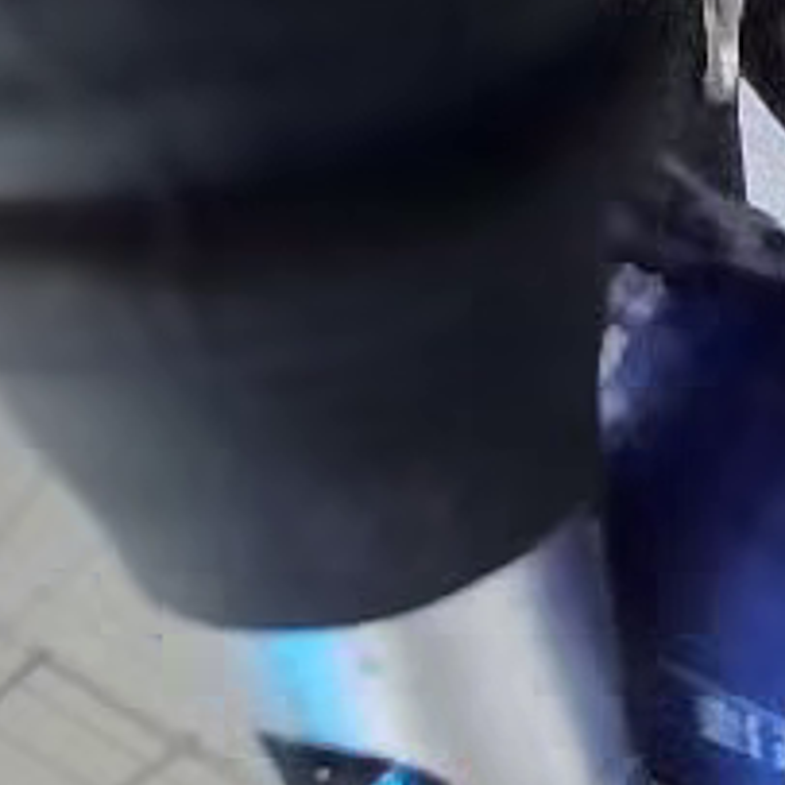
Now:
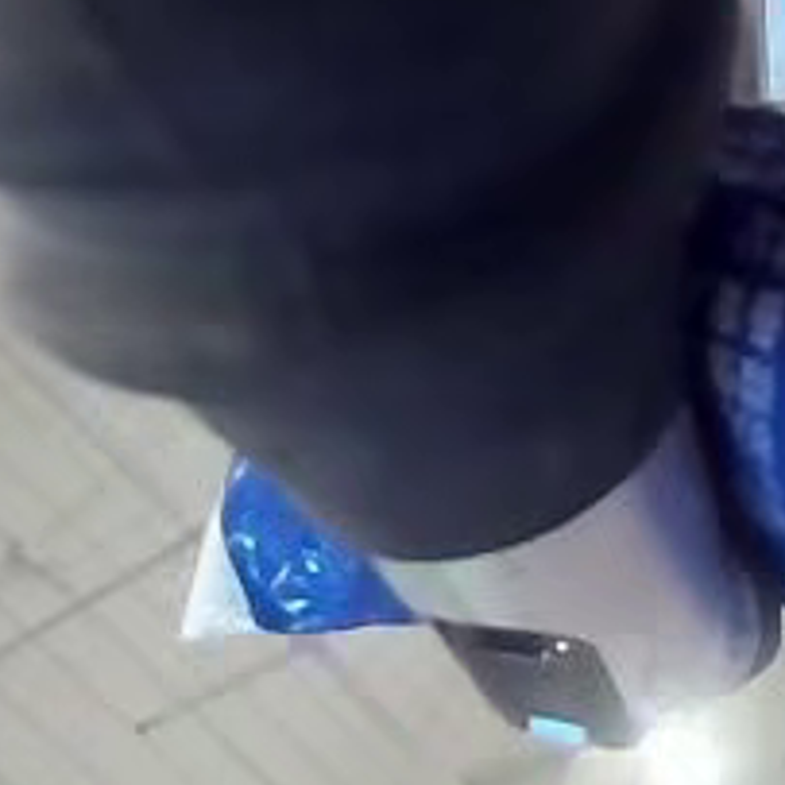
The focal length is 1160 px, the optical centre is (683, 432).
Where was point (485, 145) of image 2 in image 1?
on the gripper
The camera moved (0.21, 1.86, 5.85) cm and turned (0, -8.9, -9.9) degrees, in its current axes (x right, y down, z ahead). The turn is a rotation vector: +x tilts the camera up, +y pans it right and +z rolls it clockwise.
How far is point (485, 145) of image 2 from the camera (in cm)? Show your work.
Same point in image 1: it moves with the camera, so can't triangulate
Estimated depth ~ 6.2 cm
